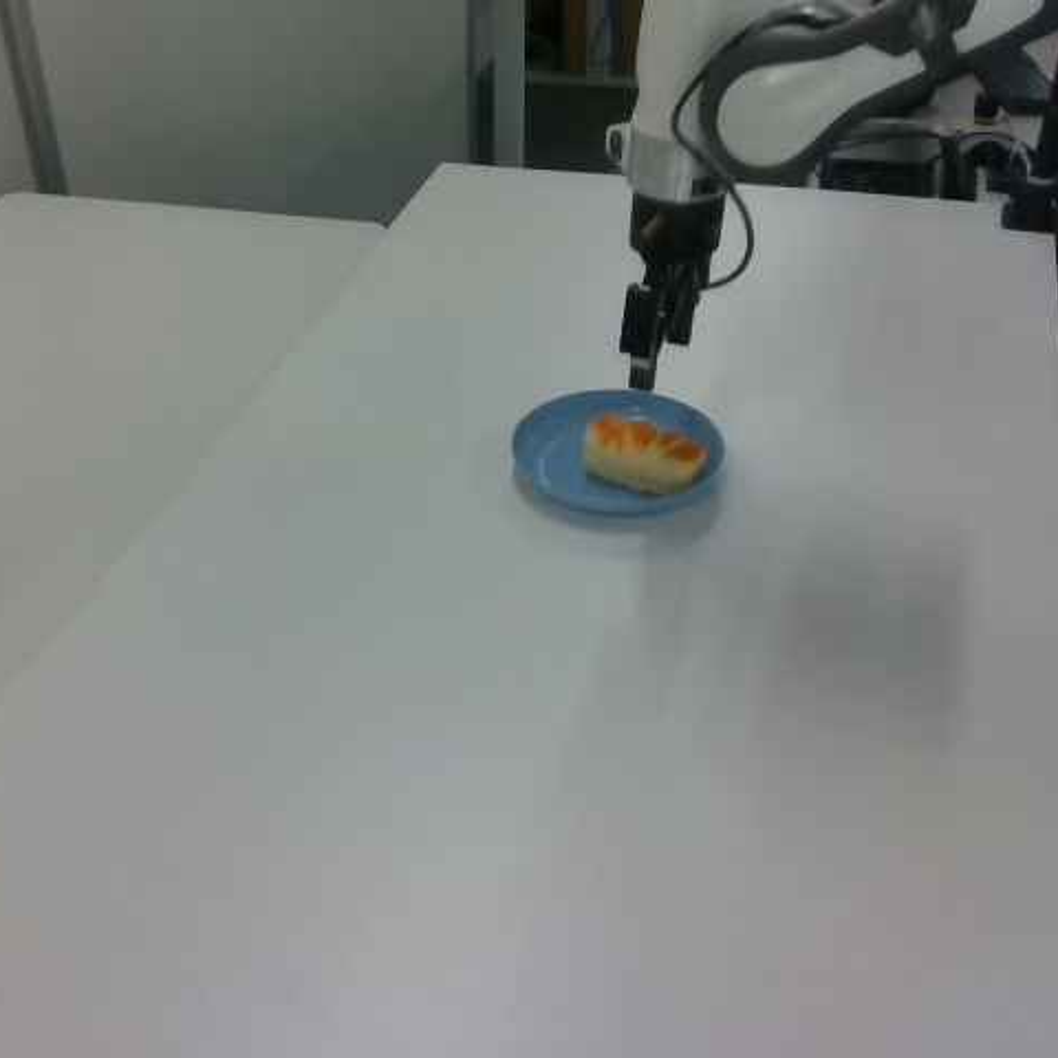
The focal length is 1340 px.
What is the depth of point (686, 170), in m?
1.05
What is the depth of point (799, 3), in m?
0.97
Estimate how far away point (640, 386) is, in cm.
115.6
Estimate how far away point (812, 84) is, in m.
0.89
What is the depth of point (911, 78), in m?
0.87
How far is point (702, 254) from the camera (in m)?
1.10
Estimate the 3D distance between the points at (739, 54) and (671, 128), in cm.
12.1
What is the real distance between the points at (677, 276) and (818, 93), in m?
0.25
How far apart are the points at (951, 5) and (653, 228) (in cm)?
29.4
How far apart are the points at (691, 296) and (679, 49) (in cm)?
24.6
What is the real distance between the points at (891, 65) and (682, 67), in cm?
17.4
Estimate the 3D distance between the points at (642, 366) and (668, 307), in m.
0.05
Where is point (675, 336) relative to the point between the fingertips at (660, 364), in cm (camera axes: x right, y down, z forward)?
2.0, -2.9, 2.6
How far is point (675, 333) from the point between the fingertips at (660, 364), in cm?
4.4
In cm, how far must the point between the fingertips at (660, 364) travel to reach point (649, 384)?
5.1
